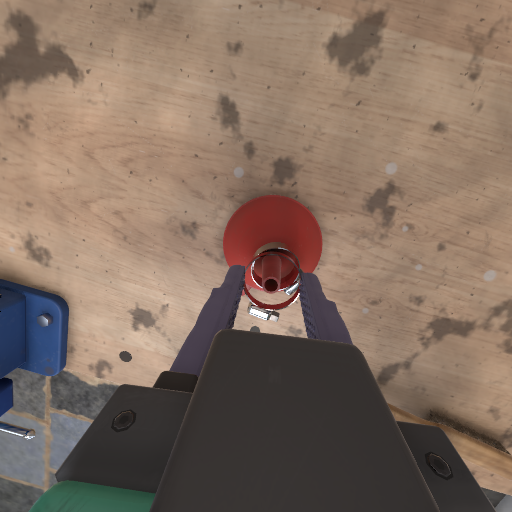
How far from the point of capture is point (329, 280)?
277 millimetres

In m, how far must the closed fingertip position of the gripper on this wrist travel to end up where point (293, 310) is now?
0.139

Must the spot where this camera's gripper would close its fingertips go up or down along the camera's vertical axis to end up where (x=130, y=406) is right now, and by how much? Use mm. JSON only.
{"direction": "down", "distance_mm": 18}

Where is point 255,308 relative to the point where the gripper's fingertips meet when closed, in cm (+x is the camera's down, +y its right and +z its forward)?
(2.1, -1.2, -0.2)

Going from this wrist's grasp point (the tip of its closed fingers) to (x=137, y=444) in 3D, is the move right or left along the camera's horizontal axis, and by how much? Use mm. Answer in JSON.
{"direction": "left", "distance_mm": 36}

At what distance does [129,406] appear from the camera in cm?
5.3

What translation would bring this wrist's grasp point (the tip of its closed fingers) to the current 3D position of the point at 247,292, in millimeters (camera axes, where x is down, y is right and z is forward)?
(10, -18, 1)

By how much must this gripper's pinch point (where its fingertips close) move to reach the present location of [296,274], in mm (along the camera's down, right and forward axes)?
(-1, 24, 34)

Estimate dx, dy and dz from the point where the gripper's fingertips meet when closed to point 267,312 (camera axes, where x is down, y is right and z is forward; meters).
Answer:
(0.024, -0.004, -0.002)

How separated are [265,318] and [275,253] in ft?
0.158

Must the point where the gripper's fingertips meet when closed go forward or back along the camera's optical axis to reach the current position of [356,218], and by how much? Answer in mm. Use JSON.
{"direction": "forward", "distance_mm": 89}

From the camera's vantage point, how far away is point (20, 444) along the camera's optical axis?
1.697 metres

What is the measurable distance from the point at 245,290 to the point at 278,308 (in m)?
0.027

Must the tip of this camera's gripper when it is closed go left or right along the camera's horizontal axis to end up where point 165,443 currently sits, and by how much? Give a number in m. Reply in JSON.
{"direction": "left", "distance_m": 0.030}

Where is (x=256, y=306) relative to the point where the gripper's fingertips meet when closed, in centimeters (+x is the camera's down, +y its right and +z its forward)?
(2.0, -1.2, -0.2)

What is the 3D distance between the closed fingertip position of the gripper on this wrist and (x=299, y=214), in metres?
0.101

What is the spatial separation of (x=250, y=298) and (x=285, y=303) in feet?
0.087

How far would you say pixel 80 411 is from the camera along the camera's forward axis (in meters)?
1.566

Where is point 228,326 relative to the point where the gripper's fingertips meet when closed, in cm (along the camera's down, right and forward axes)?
(1.6, -2.5, -6.1)

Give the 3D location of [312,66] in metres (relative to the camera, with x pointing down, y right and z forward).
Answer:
(-0.184, 0.055, 0.222)
